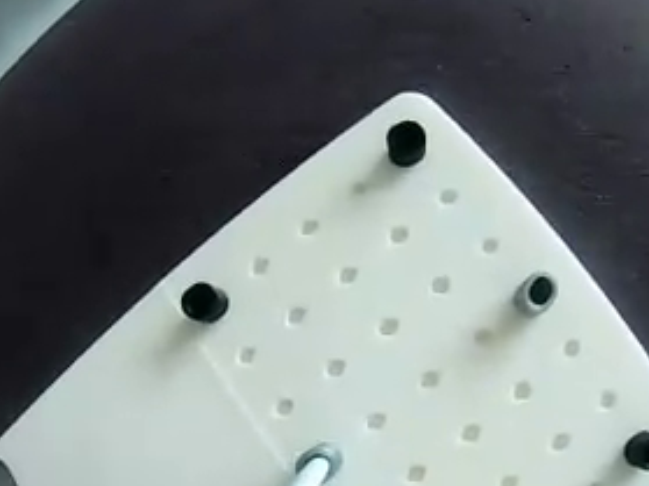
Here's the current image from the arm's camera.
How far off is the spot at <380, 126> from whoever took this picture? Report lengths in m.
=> It's 0.166 m away.
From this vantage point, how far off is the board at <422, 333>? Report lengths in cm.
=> Close to 14.4 cm.
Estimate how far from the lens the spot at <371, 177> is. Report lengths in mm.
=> Its depth is about 161 mm.
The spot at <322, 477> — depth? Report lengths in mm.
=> I'd say 127 mm.
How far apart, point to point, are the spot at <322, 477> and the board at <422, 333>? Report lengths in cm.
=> Straight line: 5.2 cm.
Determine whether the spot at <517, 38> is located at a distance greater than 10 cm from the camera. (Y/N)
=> Y
